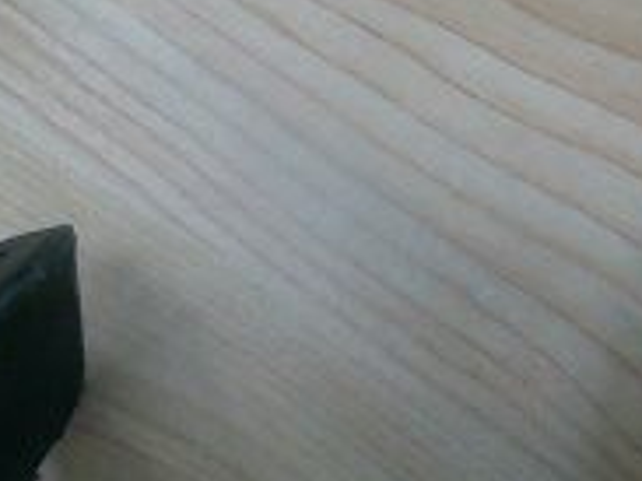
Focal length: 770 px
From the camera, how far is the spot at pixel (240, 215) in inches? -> 4.5 inches
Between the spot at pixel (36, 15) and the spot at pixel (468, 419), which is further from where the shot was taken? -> the spot at pixel (36, 15)
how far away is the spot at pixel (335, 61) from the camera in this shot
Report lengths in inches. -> 5.0 inches
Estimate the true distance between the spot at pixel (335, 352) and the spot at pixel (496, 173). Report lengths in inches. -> 1.5 inches
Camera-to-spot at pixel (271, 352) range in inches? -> 4.1 inches
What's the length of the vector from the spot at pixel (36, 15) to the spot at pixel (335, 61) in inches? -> 2.1 inches
